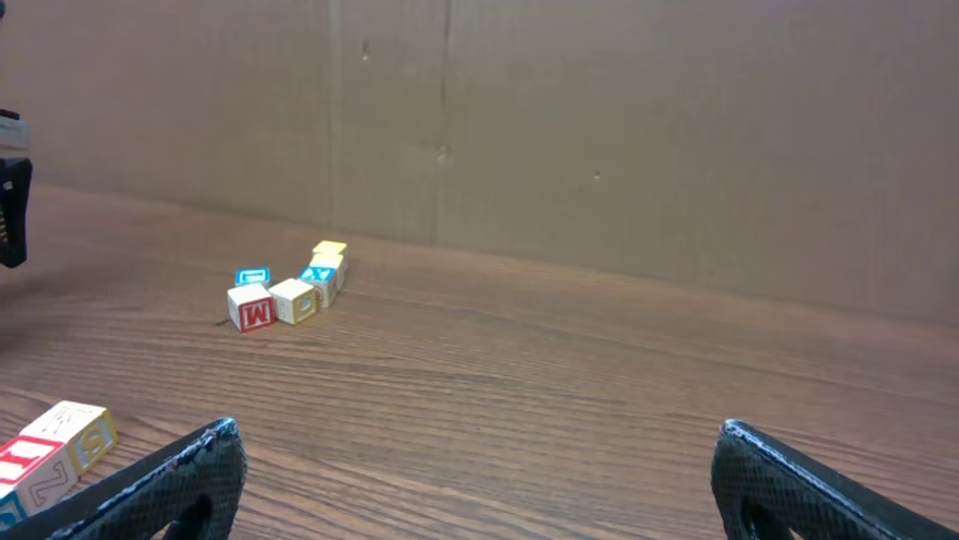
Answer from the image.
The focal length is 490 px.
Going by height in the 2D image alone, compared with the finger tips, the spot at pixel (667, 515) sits lower.
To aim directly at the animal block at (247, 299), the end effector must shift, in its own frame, down.
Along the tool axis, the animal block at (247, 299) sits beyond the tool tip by 30.6 centimeters.
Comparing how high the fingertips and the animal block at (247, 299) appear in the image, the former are lower.
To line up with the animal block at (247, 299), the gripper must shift left.
